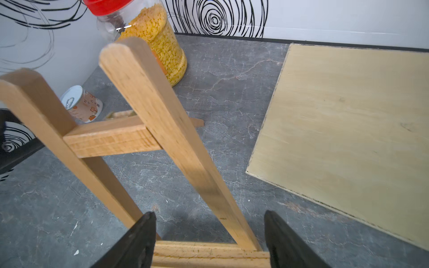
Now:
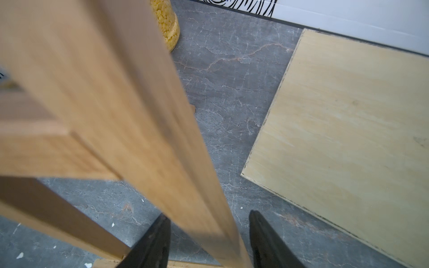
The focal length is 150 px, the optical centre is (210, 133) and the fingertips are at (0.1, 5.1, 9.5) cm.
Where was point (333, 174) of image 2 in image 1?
[327, 164]
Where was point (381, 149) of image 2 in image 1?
[370, 137]
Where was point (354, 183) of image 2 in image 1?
[347, 169]
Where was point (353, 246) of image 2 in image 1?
[352, 226]
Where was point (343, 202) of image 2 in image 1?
[338, 187]
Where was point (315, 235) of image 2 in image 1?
[316, 218]
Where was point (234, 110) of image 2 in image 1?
[236, 119]
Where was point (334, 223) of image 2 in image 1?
[332, 206]
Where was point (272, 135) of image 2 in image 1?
[269, 136]
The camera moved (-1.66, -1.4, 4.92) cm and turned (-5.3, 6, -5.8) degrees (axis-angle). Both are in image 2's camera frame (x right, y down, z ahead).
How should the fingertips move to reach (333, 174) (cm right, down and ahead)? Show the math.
In image 1: (327, 164)
Lens distortion: small
Without the rotation = (327, 164) rotated by (5.3, -6, 5.8) degrees = (299, 158)
Parallax in x = 299 − 333 = -34 px
Pixels from centre = 299 − 210 = 89 px
Depth = (focal length × move right − pixels from centre × move ahead) ÷ parallax = (150 × (-1.66) − 89 × 4.92) ÷ (-34) = (-249 − 437.88) ÷ (-34) = -686.88 ÷ (-34) = 20.2 cm
Right of the camera ≈ 16.7 cm
Down from the camera ≈ 5.1 cm
Offset = (right, down, depth) − fingertips = (16.7, 5.1, 20.2) − (0.1, 5.1, 9.5) = (16.6, 0.0, 10.7) cm
Between the fingers? no
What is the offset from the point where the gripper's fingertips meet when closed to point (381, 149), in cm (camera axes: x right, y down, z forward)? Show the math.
In image 1: (370, 137)
Lens distortion: small
Without the rotation = (370, 137) rotated by (5.3, -6, 5.8) degrees = (339, 137)
Parallax in x = 339 − 381 = -42 px
Pixels from centre = 339 − 210 = 129 px
Depth = (focal length × move right − pixels from centre × move ahead) ÷ parallax = (150 × (-1.66) − 129 × 4.92) ÷ (-42) = (-249 − 634.68) ÷ (-42) = -883.68 ÷ (-42) = 21.0 cm
Right of the camera ≈ 24.1 cm
Down from the camera ≈ 2.0 cm
Offset = (right, down, depth) − fingertips = (24.1, 2.0, 21.0) − (0.1, 5.1, 9.5) = (24.0, -3.1, 11.5) cm
Between the fingers? no
